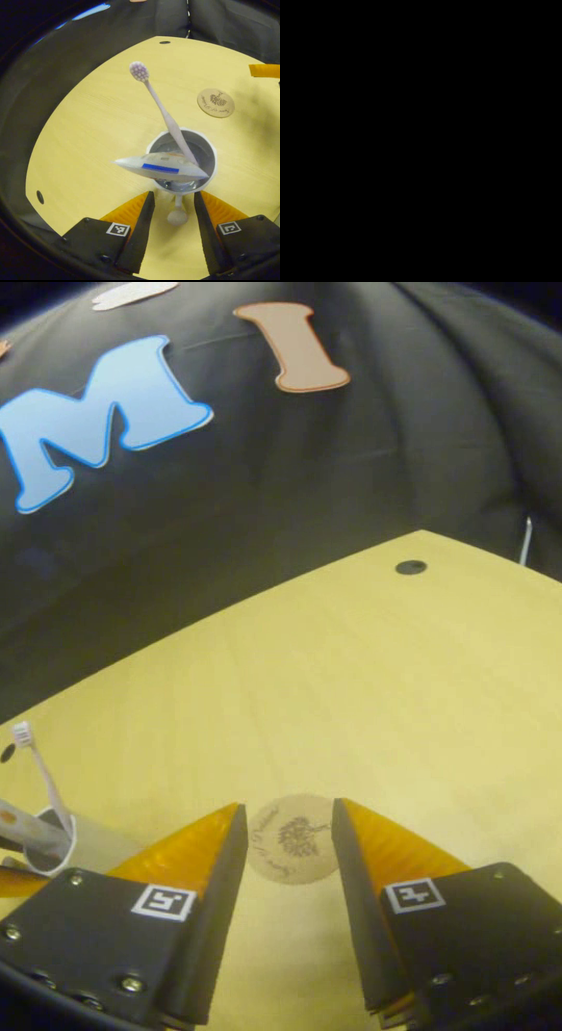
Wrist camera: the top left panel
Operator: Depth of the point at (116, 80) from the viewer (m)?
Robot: 0.284 metres
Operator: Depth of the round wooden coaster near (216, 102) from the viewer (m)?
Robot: 0.181 metres
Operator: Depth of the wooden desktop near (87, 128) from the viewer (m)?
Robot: 0.255 metres
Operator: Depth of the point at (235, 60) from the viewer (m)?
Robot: 0.207 metres
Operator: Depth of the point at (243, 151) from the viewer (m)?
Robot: 0.140 metres
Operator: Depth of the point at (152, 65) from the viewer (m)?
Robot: 0.270 metres
